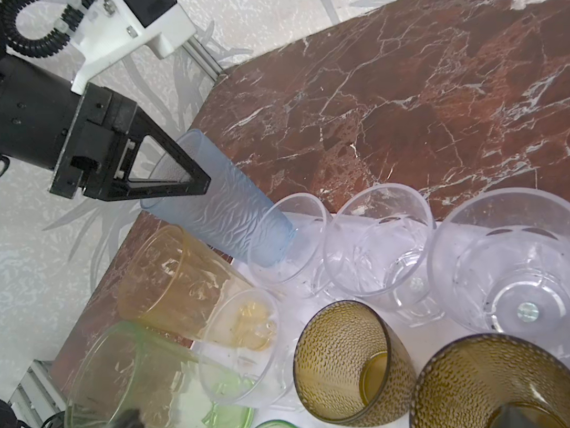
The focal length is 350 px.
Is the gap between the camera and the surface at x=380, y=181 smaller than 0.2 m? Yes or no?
No
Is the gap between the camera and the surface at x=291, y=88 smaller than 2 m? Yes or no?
Yes
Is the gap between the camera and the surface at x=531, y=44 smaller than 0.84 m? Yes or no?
Yes
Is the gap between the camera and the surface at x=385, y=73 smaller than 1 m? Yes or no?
Yes
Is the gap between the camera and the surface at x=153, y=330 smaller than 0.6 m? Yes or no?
Yes
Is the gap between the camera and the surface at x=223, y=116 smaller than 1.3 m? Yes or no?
Yes
